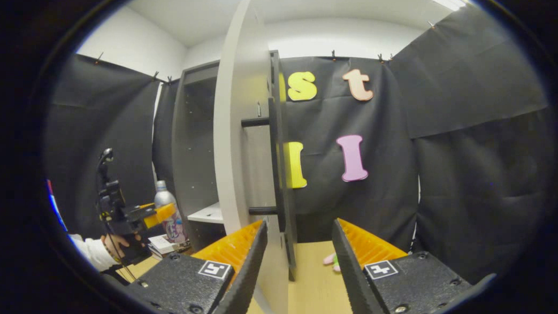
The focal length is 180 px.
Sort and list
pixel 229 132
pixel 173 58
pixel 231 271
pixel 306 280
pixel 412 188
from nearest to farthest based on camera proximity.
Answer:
pixel 231 271
pixel 229 132
pixel 306 280
pixel 412 188
pixel 173 58

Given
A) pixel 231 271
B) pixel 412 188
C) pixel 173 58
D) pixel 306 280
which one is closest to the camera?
pixel 231 271

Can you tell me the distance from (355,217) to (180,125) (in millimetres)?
992

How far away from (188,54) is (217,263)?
2.25m

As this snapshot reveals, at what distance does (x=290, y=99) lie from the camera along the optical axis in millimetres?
985

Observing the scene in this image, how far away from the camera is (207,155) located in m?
0.66

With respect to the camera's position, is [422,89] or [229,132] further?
[422,89]

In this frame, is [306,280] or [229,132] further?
[306,280]

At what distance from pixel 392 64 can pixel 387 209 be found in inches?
40.89

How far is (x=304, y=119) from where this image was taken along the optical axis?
38.18 inches

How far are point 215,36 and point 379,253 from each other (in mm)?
2282

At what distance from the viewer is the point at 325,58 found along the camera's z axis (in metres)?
0.95

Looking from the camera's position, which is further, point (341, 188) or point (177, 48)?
point (177, 48)

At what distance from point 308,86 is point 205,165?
0.78 metres

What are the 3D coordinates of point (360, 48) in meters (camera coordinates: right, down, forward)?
(0.582, -0.932, 0.946)

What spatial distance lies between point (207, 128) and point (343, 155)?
0.70 m

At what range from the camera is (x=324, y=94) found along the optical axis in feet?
3.10

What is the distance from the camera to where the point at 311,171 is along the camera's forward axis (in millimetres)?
942

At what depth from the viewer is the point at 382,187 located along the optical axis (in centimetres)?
83.0

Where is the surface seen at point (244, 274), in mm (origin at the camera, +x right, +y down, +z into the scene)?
(-21, 72, 72)

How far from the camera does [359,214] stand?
0.86m

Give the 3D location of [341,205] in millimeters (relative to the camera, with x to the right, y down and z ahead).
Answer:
(347, 315, 889)

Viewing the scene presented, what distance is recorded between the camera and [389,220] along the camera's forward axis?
0.81 metres
